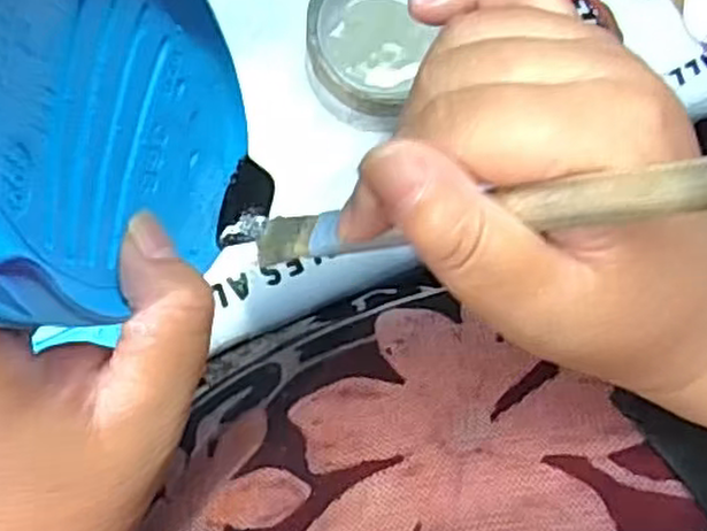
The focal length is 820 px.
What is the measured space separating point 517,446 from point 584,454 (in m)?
0.020

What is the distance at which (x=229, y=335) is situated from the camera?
1.430 feet

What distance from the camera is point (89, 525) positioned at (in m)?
0.215

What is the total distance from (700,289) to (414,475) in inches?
4.11

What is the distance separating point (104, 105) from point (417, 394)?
0.144 m

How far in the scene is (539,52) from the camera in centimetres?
19.9

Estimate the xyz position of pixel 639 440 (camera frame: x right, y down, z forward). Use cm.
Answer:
(8.8, 5.3, 25.5)

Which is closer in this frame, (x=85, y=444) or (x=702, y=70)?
(x=85, y=444)

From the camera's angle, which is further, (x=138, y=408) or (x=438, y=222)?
(x=138, y=408)

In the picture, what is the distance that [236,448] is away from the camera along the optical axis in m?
0.295

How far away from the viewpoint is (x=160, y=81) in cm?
21.7

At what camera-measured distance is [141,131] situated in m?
0.216

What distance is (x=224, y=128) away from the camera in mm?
251

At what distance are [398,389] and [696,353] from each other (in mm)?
103

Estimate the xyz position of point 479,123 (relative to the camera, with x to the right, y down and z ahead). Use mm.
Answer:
(29, -33, 186)

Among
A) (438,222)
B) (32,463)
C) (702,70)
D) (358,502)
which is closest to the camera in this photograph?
(438,222)

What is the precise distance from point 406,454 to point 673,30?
1.050 ft

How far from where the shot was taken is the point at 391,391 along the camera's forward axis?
0.285 meters

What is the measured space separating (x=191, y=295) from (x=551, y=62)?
107 mm

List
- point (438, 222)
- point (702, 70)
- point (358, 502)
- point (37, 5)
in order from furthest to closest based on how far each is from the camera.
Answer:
point (702, 70)
point (358, 502)
point (438, 222)
point (37, 5)

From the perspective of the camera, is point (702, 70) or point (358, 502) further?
point (702, 70)

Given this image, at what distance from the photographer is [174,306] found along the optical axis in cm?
20.9

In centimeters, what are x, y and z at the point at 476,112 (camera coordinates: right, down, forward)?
(2.8, -3.6, 18.7)
